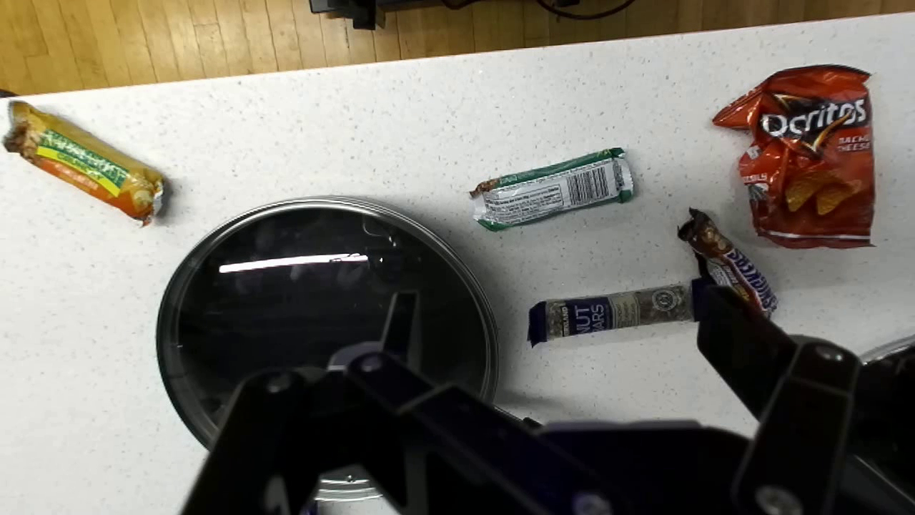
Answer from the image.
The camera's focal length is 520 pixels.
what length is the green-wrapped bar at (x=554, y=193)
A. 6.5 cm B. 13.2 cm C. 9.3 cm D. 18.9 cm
B
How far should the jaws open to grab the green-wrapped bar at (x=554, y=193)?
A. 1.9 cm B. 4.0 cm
B
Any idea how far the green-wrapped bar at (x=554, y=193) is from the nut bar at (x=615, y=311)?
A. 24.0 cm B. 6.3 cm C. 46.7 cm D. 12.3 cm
D
